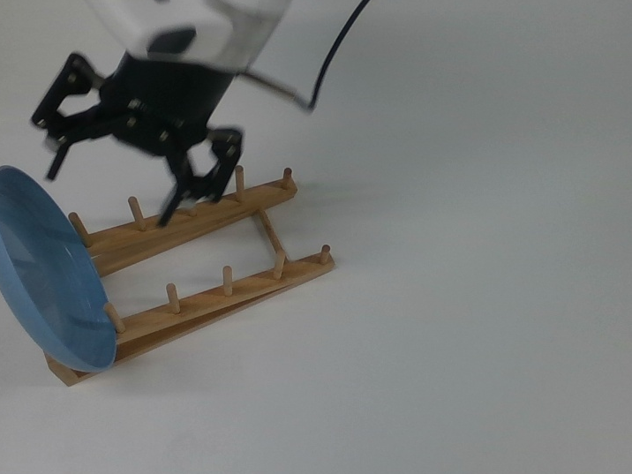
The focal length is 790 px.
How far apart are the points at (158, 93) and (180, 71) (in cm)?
2.3
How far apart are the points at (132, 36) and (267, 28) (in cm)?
9.3
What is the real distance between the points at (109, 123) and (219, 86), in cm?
8.9
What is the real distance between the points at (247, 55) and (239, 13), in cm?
3.6
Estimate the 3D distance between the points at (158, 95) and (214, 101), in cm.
4.1
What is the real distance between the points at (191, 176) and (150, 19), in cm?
18.7
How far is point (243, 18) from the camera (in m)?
0.48
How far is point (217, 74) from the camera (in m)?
0.52
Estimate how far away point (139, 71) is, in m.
0.52
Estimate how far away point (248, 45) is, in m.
0.51
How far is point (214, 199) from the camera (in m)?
0.60
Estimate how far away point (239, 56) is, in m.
0.51
